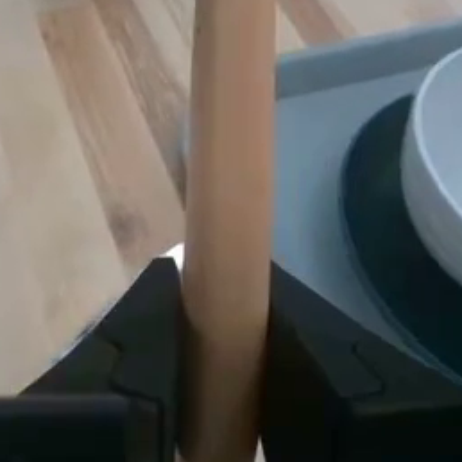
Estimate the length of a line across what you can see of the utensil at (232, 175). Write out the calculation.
Real size ≈ 1.2 cm
Opposite edges: (186, 174), (272, 177)
Apparent size = √((272 - 186)² + (177 - 174)²) = 86 px
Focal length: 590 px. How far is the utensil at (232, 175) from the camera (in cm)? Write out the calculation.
Depth = focal length · real size / apparent size = 590 · 1.2 / 86 = 8.2 cm
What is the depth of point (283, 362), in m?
0.076
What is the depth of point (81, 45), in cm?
39.8
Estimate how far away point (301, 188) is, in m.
0.336
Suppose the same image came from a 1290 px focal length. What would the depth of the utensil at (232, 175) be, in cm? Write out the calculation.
Depth = focal length · real size / apparent size = 1290 · 1.2 / 86 = 18.0 cm
